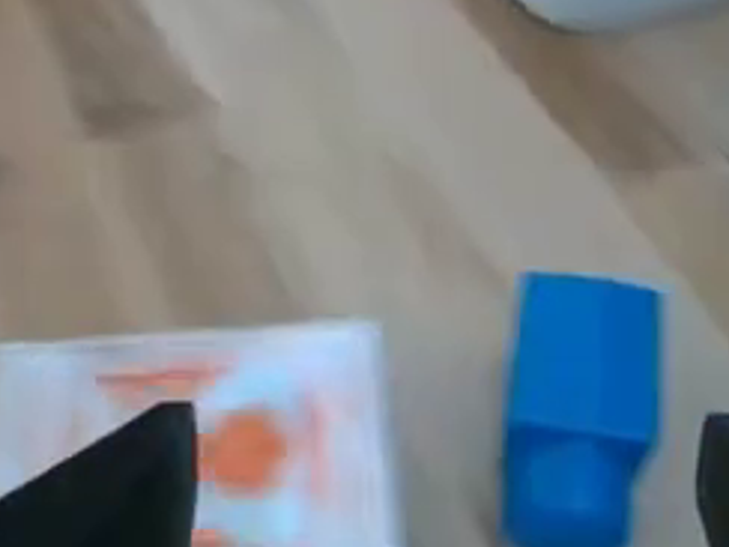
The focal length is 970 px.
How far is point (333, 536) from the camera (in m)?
0.202
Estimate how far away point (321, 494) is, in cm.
20.7
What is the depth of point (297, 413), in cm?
21.9
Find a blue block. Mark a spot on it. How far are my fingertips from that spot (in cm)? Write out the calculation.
Where the fingertips would meet: pixel (454, 447), depth ≈ 10.9 cm
Blue block: pixel (587, 357), depth ≈ 21.1 cm
Forward = object depth - fingertip depth = 21.1 - 10.9 = 10.2 cm
Right of the fingertips ≈ 3.9 cm
Down from the fingertips ≈ -0.2 cm
Straight-line distance = sqrt(forward^2 + right^2 + down^2) = sqrt(10.2^2 + 3.9^2 + (-0.2)^2) = 10.9 cm
